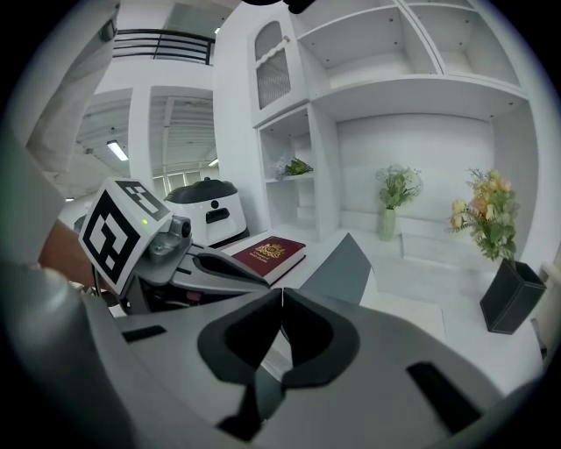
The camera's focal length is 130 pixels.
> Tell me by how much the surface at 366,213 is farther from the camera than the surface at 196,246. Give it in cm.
38.9 centimetres
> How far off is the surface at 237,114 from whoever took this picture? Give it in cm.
93.9 centimetres
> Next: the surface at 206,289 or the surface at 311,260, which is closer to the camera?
the surface at 206,289
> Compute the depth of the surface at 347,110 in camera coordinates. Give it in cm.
37.9 centimetres
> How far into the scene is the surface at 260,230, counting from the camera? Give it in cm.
117.1 centimetres
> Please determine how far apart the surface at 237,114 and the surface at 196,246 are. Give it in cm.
131.0 centimetres
